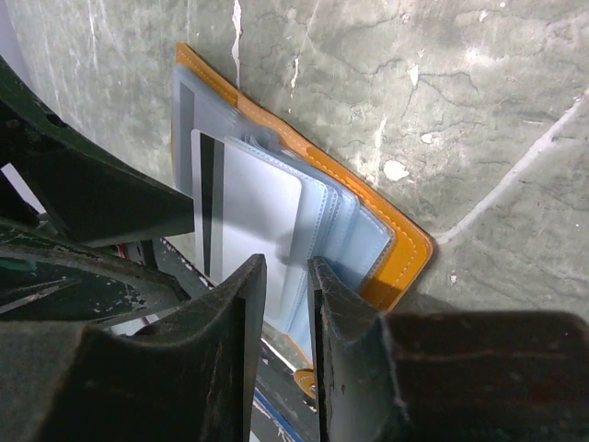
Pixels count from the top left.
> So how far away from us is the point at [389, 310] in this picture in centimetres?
Around 13.0cm.
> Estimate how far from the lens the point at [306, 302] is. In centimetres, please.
16.1cm.
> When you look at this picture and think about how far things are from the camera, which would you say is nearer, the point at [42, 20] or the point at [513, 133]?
The point at [513, 133] is closer.
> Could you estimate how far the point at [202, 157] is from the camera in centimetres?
14.9cm or so.
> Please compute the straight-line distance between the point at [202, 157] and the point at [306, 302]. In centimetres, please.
I get 7.7cm.
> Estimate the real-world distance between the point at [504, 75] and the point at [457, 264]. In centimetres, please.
About 5.4cm apart.
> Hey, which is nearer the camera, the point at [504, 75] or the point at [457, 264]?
The point at [504, 75] sits closer.
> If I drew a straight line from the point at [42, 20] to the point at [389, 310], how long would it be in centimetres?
About 43.4cm.
